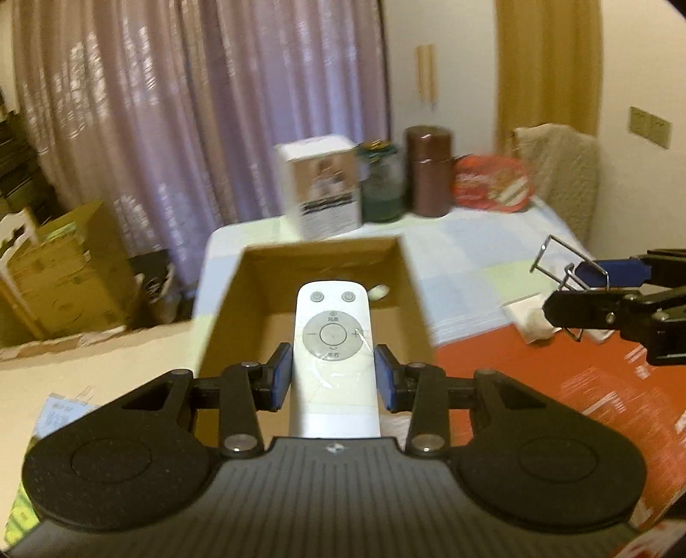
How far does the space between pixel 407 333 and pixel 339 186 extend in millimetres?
333

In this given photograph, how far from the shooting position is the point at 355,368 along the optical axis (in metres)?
0.148

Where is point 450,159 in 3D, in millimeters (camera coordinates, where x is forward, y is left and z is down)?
(640, -252, -248)

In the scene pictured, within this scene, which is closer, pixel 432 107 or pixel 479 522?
pixel 479 522

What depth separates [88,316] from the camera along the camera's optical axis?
0.868 meters

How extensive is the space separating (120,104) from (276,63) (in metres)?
0.757

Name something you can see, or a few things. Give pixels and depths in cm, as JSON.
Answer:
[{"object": "red snack pack", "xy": [492, 180], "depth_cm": 66.9}, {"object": "orange sheet", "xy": [578, 394], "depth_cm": 31.3}, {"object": "brown canister", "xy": [428, 168], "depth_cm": 63.5}, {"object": "white remote control", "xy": [335, 343], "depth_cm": 15.7}, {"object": "white carton", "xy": [322, 184], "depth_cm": 58.7}, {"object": "open cardboard box", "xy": [257, 266], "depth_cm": 43.8}]

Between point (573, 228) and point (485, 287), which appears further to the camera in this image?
point (573, 228)

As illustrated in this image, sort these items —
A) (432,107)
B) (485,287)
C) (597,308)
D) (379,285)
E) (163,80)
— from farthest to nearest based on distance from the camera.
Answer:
(163,80)
(432,107)
(485,287)
(379,285)
(597,308)

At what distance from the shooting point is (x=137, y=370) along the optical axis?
0.741m

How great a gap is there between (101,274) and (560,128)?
1.489 meters

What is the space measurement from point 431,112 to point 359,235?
0.685 metres

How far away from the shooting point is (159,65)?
1042mm

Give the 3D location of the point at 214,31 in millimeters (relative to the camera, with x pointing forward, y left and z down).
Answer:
(995, 511, -1021)

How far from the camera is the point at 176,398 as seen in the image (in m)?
0.074

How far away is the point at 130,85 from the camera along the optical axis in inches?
41.23

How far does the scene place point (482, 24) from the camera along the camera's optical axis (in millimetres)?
582

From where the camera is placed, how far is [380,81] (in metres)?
1.294
